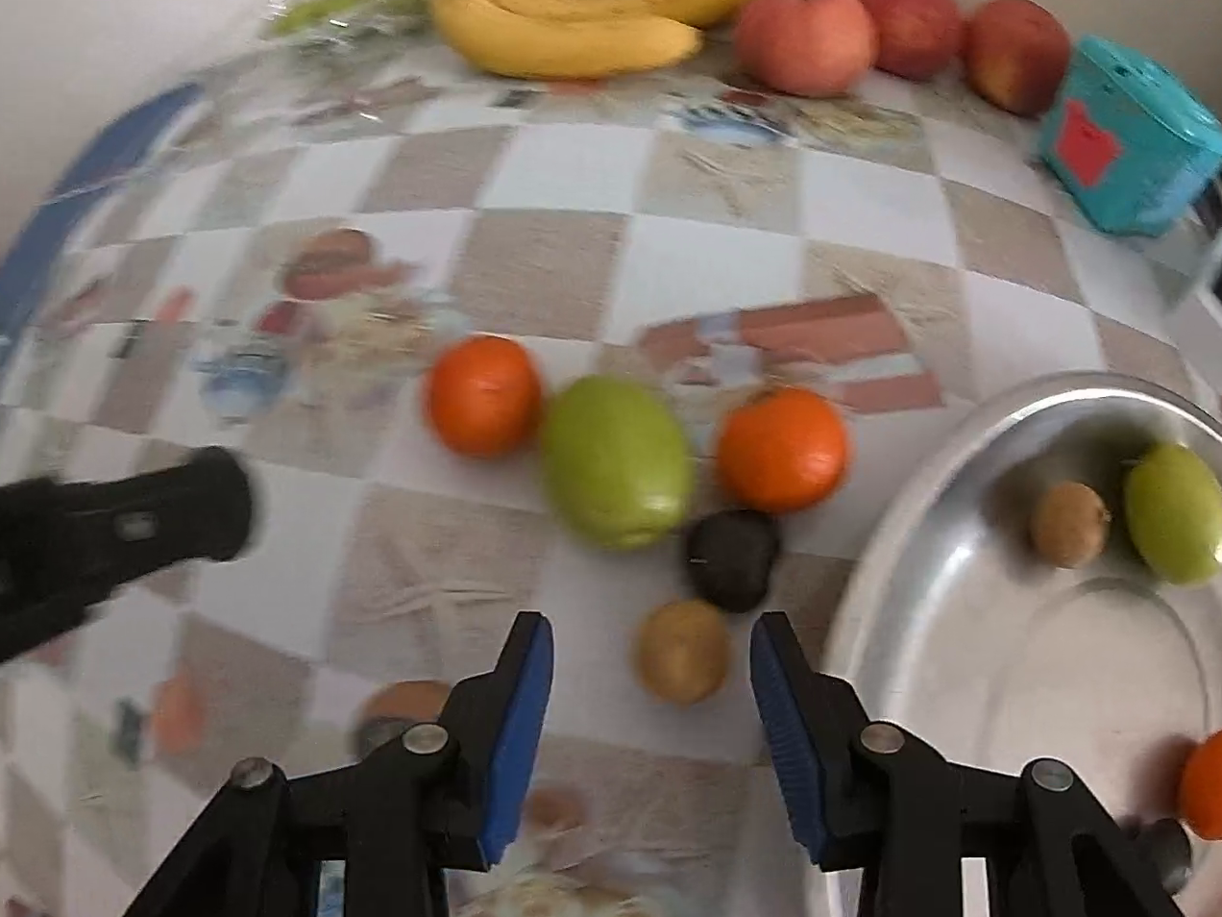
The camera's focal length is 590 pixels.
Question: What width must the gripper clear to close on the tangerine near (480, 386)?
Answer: It measures about 0.034 m.

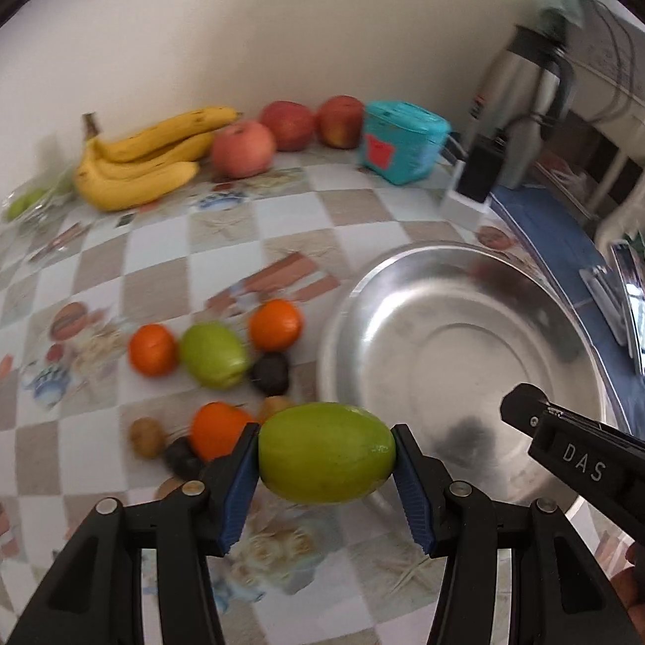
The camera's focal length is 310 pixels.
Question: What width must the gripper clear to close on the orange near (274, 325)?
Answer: It measures about 0.035 m.

